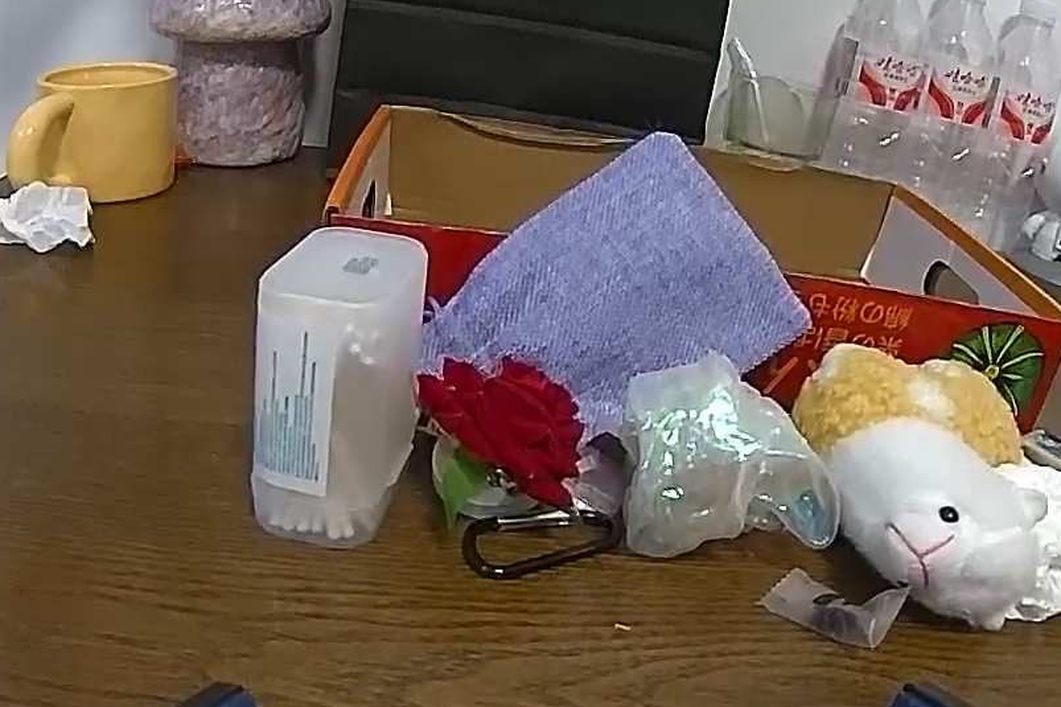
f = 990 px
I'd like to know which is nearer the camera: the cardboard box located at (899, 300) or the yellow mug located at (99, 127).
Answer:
the cardboard box
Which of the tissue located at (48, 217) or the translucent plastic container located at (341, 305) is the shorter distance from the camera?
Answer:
the translucent plastic container
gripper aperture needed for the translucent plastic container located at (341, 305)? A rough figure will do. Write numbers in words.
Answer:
forty-nine millimetres
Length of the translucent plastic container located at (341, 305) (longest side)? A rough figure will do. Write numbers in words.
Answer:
one hundred two millimetres
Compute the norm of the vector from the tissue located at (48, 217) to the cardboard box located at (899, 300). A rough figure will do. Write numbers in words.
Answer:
four hundred forty-nine millimetres
